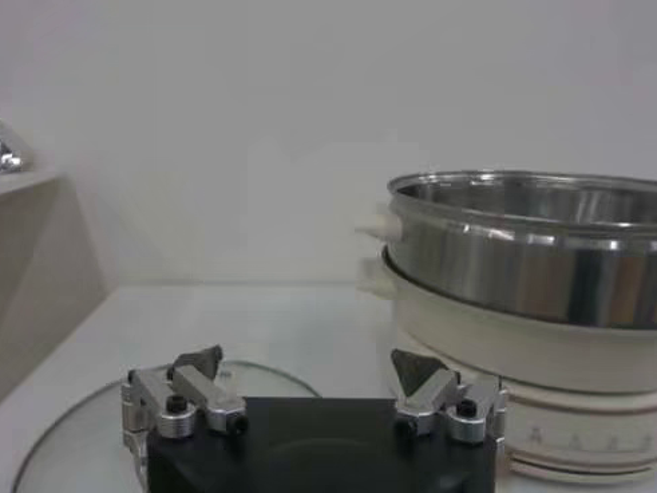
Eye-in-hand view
From the look of it, point (562, 35) is 66.2 centimetres from the camera.
The distance between the lens and point (430, 22) is 64.5 centimetres.
Between point (491, 245) and point (562, 35), the distance is 50.3 centimetres.
The camera is separated from point (52, 276) by 71.7 centimetres.
